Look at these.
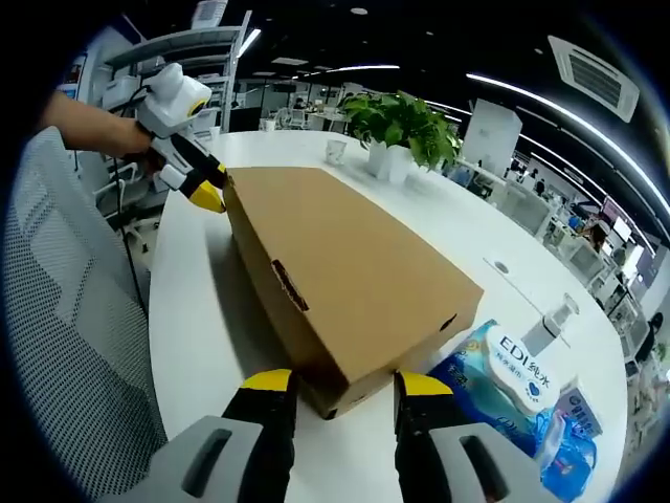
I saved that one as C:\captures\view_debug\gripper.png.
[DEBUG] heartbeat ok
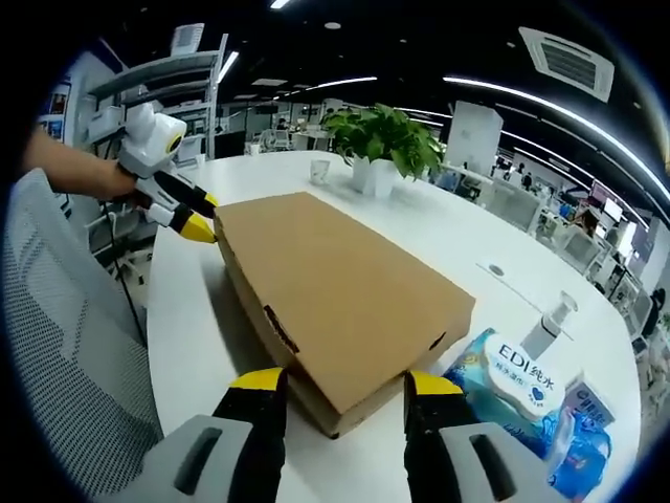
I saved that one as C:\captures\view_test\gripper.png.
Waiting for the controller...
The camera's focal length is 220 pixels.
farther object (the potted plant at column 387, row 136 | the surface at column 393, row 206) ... the surface at column 393, row 206
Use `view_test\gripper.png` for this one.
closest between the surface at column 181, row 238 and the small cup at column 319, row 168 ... the surface at column 181, row 238
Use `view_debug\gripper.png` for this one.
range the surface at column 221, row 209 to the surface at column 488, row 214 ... 871 millimetres
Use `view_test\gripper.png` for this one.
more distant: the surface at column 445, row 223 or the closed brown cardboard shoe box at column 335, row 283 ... the surface at column 445, row 223
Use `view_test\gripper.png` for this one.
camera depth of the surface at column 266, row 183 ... 688 millimetres
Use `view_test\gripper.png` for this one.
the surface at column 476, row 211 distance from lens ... 815 millimetres
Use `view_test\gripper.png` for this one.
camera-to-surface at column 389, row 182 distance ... 679 millimetres
